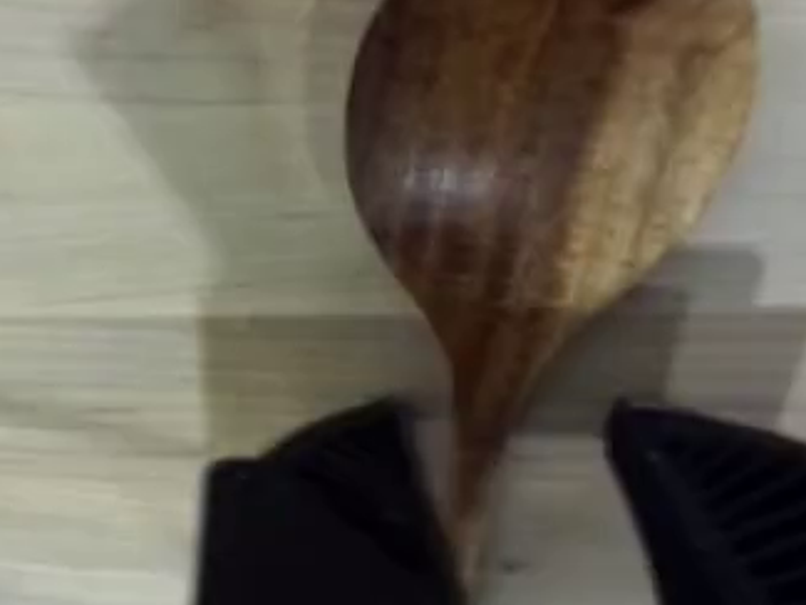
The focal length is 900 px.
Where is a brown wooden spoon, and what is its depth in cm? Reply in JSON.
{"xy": [554, 73], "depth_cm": 15.8}
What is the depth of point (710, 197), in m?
0.168
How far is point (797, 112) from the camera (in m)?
0.172
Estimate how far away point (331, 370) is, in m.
0.204
